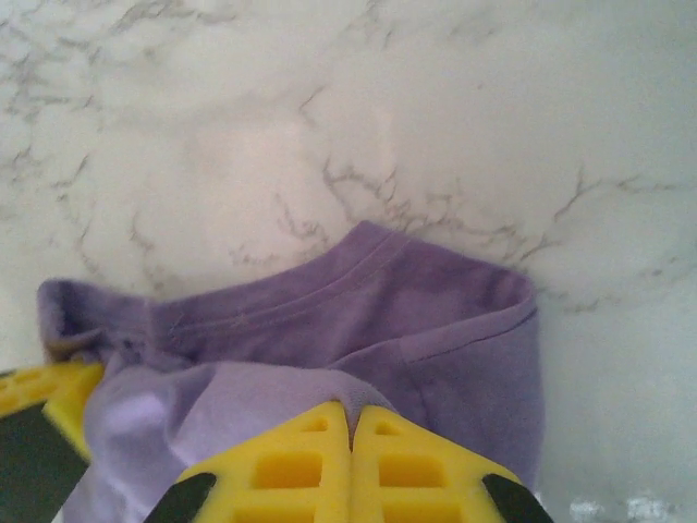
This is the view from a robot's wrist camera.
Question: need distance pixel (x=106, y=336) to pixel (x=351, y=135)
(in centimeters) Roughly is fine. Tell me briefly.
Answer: The vector from pixel (x=106, y=336) to pixel (x=351, y=135) has a length of 15 cm.

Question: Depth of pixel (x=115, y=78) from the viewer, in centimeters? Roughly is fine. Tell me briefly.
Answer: The range from the camera to pixel (x=115, y=78) is 20 cm.

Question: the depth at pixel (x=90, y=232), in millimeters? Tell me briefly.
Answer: The camera sees pixel (x=90, y=232) at a depth of 213 mm.

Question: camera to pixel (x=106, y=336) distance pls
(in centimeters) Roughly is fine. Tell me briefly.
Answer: The range from the camera to pixel (x=106, y=336) is 21 cm.

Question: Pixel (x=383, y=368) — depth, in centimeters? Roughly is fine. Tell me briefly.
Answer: Along the camera's viewing axis, pixel (x=383, y=368) is 16 cm out.

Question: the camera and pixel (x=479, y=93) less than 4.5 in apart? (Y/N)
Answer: N

